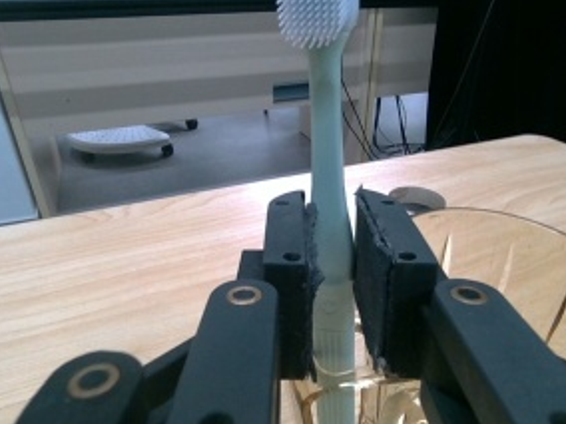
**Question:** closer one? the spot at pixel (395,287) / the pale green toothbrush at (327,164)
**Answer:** the spot at pixel (395,287)

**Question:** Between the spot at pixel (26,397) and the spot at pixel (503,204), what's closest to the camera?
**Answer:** the spot at pixel (26,397)

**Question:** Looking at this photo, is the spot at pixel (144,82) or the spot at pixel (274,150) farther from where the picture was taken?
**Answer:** the spot at pixel (274,150)

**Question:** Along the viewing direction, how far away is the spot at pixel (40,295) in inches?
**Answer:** 10.8 inches

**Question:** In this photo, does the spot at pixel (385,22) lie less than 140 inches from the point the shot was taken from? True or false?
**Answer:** true

